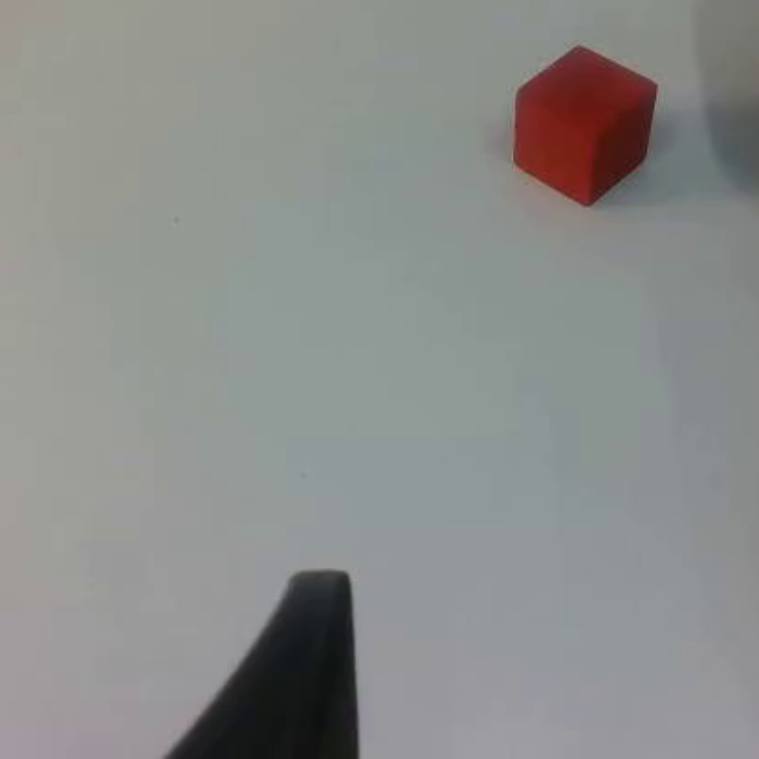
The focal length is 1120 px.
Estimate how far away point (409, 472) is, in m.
0.467
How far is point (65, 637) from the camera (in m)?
0.429
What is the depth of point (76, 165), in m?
0.606
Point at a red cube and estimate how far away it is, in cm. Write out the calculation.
Location: (583, 112)
Opposite edges: (517, 92), (644, 155)
Size in pixels = √((644 - 517)² + (155 - 92)²) = 142 px
Real size ≈ 7.4 cm
Distance from the camera = focal length × real size / size in pixels = 1120 × 7.4 / 142 = 58.4 cm
